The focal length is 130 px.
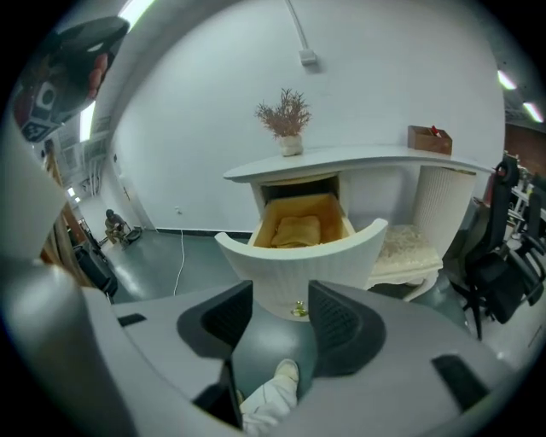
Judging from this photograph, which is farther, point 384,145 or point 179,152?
point 179,152

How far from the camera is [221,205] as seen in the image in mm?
1179

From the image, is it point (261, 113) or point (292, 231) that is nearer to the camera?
point (292, 231)

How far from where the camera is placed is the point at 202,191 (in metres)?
1.159

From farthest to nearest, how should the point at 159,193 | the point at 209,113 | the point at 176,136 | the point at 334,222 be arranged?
the point at 159,193 > the point at 176,136 > the point at 209,113 > the point at 334,222

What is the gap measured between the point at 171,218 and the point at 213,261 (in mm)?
1163

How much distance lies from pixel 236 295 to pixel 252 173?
25.0 centimetres

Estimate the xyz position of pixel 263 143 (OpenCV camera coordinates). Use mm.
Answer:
(-93, -506, 803)

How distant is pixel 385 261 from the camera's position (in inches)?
14.19

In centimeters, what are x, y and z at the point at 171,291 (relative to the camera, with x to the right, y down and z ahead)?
(-92.1, 64.6, 85.2)

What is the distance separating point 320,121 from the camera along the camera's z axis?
25.52 inches

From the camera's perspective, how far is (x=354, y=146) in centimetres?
60.0

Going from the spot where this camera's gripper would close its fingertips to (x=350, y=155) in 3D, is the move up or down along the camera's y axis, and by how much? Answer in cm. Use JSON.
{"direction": "up", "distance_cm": 21.0}

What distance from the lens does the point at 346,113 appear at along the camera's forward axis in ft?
1.903

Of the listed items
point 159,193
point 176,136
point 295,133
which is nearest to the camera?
point 295,133

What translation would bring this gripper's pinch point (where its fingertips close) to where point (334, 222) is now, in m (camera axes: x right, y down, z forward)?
(0.192, -0.039, 0.284)

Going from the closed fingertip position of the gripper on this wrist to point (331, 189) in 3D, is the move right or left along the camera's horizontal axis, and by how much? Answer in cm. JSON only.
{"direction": "right", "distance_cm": 20.2}

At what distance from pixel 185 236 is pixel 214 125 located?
1474 mm

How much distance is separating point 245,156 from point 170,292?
1312 mm

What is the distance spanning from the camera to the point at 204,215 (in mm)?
1326

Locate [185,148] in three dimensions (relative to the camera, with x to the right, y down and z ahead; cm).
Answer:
(-84.2, -64.6, 95.6)

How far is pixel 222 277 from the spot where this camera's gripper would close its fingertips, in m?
1.027

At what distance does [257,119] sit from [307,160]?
0.681m

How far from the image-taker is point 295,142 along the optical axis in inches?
18.99

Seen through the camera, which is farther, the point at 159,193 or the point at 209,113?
the point at 159,193

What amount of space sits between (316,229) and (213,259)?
109.7 centimetres

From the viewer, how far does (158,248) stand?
1.485 metres
